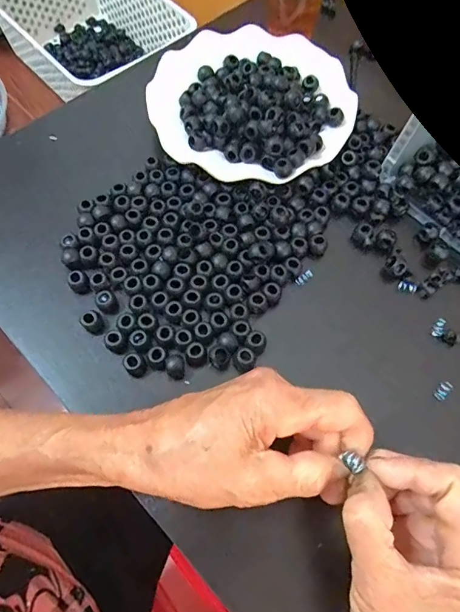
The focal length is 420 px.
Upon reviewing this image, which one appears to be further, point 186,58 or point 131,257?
point 186,58

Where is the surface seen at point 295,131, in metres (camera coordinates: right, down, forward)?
(0.054, -0.143, 0.345)

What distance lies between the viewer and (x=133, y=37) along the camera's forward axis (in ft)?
2.401

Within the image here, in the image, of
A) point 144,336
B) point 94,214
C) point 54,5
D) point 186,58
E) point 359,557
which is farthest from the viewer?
point 54,5

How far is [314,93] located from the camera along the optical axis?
15.37 inches

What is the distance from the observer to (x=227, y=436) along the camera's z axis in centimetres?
20.0

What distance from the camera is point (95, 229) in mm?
328

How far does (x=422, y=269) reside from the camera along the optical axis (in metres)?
0.356

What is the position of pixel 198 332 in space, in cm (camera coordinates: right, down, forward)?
(-2.3, 1.9, 29.8)

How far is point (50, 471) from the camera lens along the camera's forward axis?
23.7 cm

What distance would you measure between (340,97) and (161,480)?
34.9cm

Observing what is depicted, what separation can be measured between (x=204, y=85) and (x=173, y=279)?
0.202 m

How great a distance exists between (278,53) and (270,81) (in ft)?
0.177

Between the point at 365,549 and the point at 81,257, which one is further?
the point at 81,257

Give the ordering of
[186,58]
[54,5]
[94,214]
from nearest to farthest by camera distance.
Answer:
[94,214]
[186,58]
[54,5]

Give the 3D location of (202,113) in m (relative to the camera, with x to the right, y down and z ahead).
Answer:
(-0.024, -0.167, 0.364)

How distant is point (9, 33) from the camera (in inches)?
27.52

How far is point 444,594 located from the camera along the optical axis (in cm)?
18.9

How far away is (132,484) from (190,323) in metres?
0.121

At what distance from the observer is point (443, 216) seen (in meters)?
0.341

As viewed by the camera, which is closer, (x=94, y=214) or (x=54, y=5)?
(x=94, y=214)

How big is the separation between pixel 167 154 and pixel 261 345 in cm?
18.2

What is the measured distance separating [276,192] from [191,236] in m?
0.083
